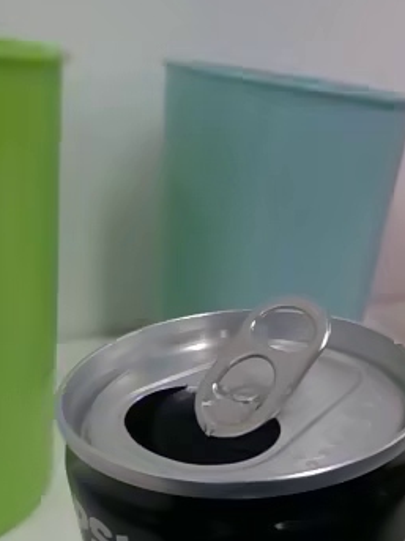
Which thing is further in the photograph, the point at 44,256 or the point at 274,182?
the point at 274,182

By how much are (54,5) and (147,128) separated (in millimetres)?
101

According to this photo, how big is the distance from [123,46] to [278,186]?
18.5cm

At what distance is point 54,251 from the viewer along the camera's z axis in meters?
0.30

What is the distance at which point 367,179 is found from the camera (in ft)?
1.18

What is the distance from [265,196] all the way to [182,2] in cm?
19.6

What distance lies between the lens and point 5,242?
259mm

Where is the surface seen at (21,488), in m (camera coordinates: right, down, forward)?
(-0.090, 0.108, 0.307)

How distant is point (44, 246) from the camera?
0.943 feet

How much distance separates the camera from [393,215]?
641mm

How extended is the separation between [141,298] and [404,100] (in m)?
0.28

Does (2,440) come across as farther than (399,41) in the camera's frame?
No

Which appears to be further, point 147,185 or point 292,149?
point 147,185

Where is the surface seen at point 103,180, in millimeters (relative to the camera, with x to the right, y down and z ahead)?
(-74, -67, 491)

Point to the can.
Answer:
(249,535)

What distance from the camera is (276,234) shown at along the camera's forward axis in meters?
0.36

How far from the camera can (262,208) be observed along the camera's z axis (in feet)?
1.17

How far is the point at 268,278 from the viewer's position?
36.9cm
